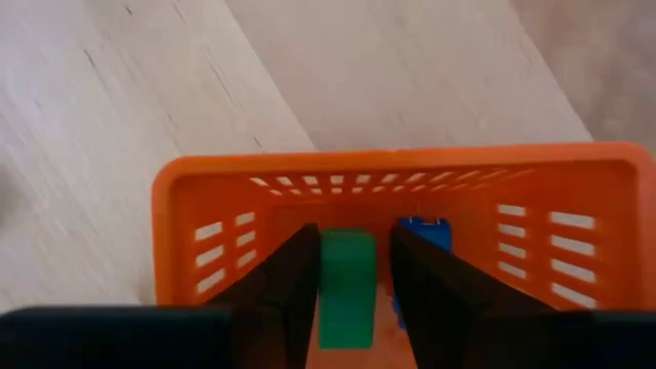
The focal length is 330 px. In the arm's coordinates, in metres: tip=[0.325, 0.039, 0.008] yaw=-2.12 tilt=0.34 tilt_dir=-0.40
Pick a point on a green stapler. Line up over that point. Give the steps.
Green stapler: pixel (344, 282)
Spot straight below the gripper: (358, 240)
Gap right in the image ~ -0.005 m
Gap up in the image ~ -0.010 m
Image right, in the arm's axes = (cos(yaw), sin(yaw)) = (cos(-2.12), sin(-2.12)) = (-0.522, -0.853)
Image up, in the arm's axes = (-sin(yaw), cos(yaw)) = (0.853, -0.522)
Move = gap right * image right + gap up * image up = -0.005 * (-0.522, -0.853) + (-0.010) * (0.853, -0.522) = (-0.006, 0.009) m
Goal = tip + move = (0.325, 0.039) + (-0.006, 0.009) = (0.319, 0.048) m
Distance to move = sqrt((-0.006)**2 + 0.009**2) = 0.011 m
Already lined up (within 0.02 m)? 0.011 < 0.02, so yes
